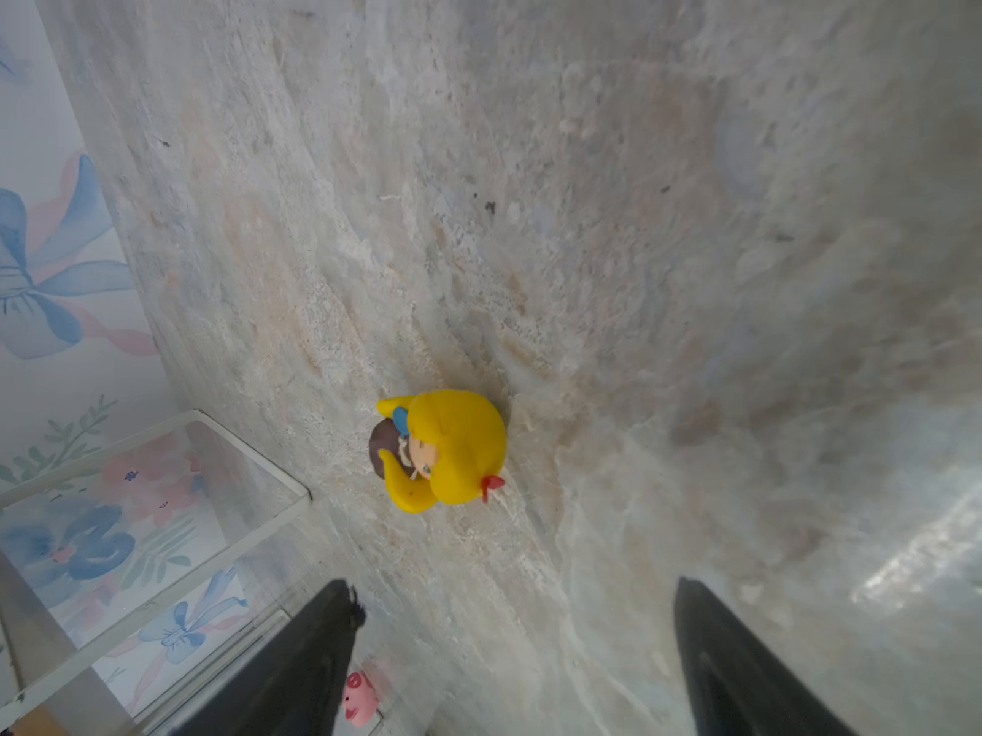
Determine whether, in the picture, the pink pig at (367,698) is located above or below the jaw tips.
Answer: Below.
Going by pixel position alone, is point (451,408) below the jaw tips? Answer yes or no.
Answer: No.
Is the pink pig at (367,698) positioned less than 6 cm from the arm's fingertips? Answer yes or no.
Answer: Yes.
